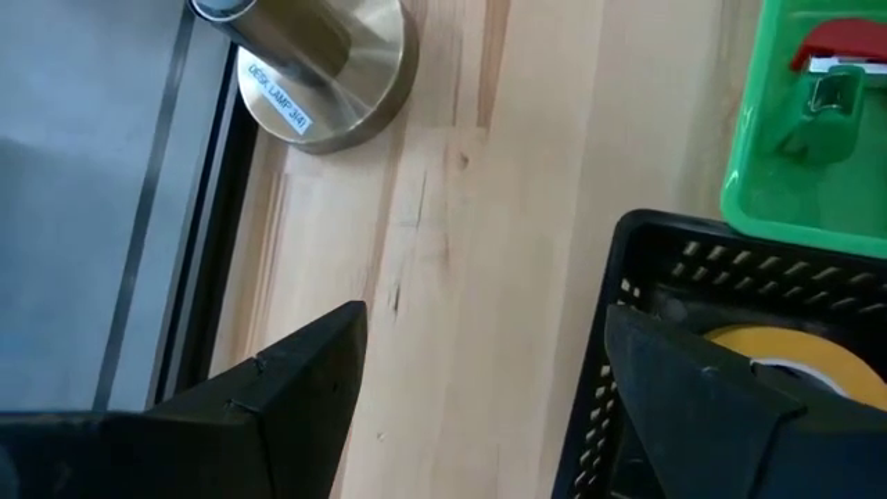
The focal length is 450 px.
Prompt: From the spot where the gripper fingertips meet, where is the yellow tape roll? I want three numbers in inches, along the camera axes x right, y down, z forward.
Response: 3.8, 0.4, 1.0

